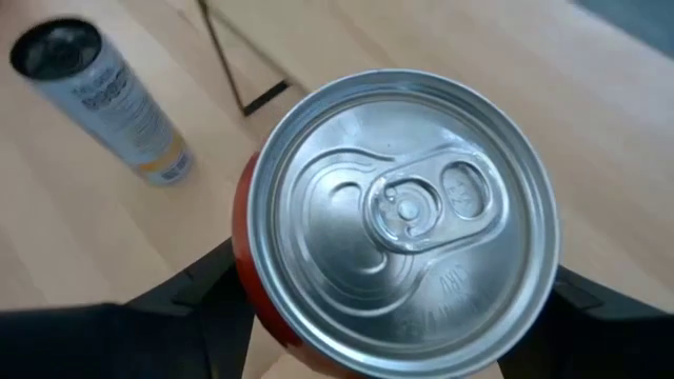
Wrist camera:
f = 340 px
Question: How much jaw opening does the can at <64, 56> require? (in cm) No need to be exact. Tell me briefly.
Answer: 5 centimeters, roughly.

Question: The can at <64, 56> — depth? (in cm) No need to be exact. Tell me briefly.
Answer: Estimated at 22 centimeters.

